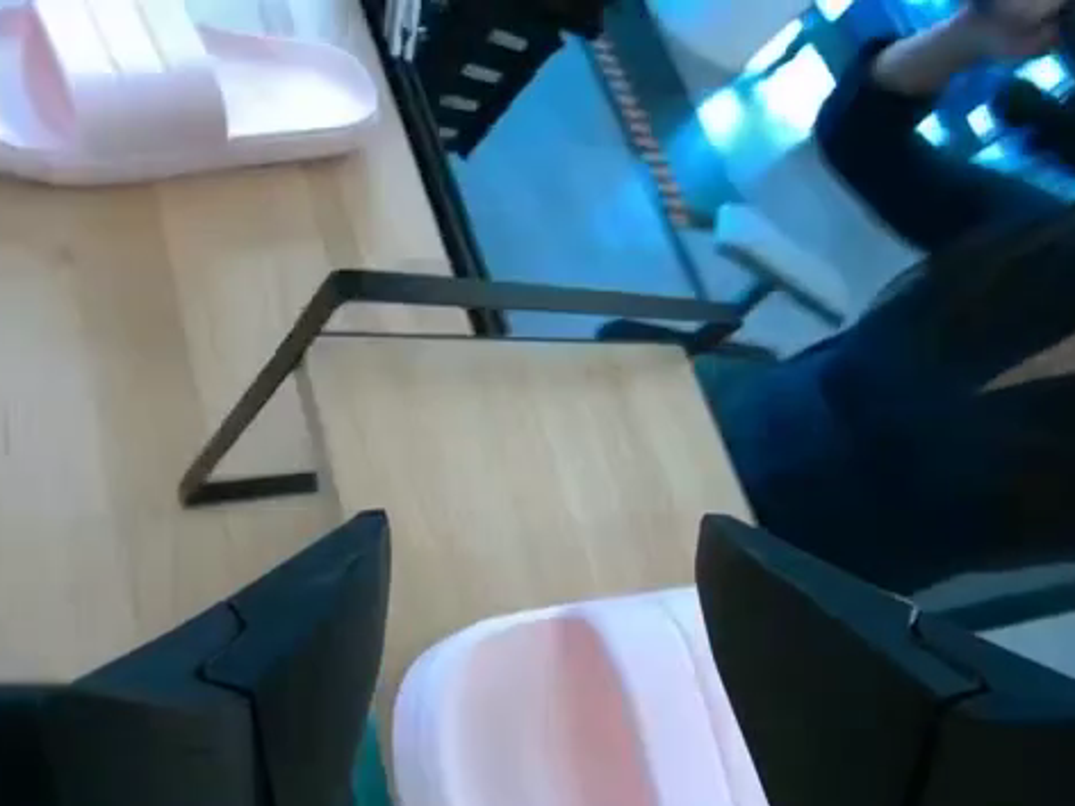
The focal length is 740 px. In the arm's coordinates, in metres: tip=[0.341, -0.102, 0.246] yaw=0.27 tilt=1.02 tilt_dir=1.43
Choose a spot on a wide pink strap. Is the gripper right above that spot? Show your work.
Wide pink strap: pixel (119, 46)
Going straight down, the gripper lands at: (155, 744)
Offset right in the picture ≈ -0.100 m
Offset up in the picture ≈ 0.305 m
Picture right, in the arm's axes = (cos(yaw), sin(yaw)) = (cos(0.27), sin(0.27)) = (0.964, 0.267)
Picture up, in the arm's axes = (-sin(yaw), cos(yaw)) = (-0.267, 0.964)
Move = offset right * picture right + offset up * picture up = -0.100 * (0.964, 0.267) + 0.305 * (-0.267, 0.964) = (-0.178, 0.267) m
New position = tip + move = (0.341, -0.102) + (-0.178, 0.267) = (0.163, 0.165) m
Distance to move = sqrt((-0.178)^2 + 0.267^2) = 0.321 m
Lined up (within 0.02 m)? 0.321 >= 0.02, so no
